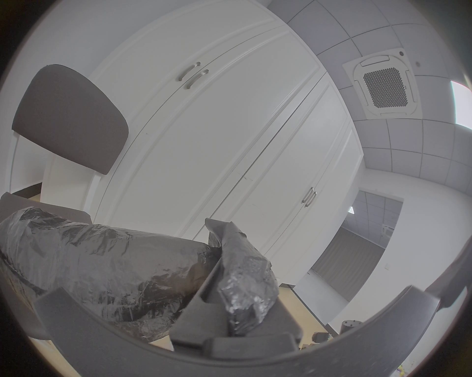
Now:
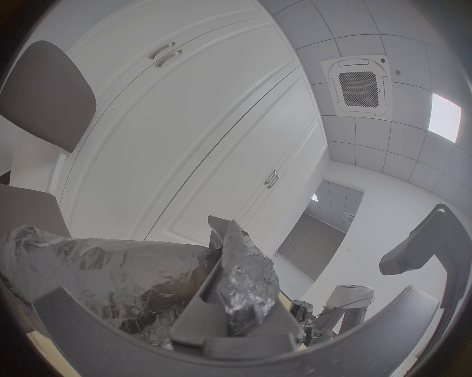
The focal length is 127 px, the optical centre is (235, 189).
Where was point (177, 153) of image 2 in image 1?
[213, 175]
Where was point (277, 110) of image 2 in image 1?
[311, 123]
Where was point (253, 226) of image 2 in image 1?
[289, 245]
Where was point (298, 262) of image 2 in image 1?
[332, 281]
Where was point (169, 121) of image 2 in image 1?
[204, 142]
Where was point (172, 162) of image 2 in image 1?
[207, 184]
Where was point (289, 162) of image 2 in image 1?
[326, 176]
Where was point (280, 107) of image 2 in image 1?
[313, 119]
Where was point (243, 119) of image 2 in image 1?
[278, 135]
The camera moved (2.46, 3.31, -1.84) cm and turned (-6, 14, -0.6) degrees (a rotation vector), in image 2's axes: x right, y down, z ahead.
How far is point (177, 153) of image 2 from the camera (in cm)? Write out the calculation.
Same point in image 1: (213, 175)
Lens distortion: small
With the camera's turn undone = (213, 175) rotated by (6, -14, 0.6) degrees = (178, 159)
Parallax in y = 159 - 153 = 6 px, too small to triangulate
Depth by eye ~ 44.2 cm
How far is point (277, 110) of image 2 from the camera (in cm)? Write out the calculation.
Same point in image 1: (311, 123)
Lens distortion: too large to triangulate
Depth by eye ~ 61.0 cm
